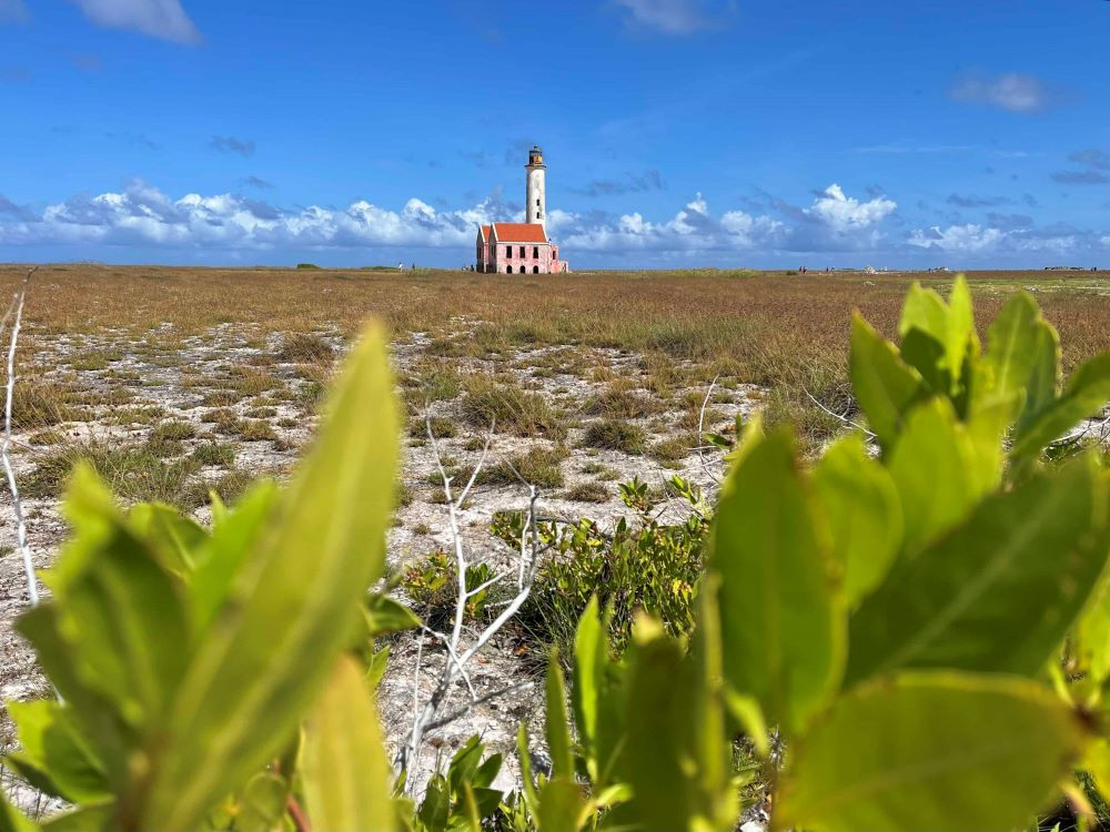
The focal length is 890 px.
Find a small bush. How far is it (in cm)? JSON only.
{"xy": [115, 472], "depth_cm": 406.0}
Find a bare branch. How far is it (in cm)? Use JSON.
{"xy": [461, 600], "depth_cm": 136.4}
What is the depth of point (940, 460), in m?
1.031
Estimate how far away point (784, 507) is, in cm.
100.2
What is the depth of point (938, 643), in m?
1.020
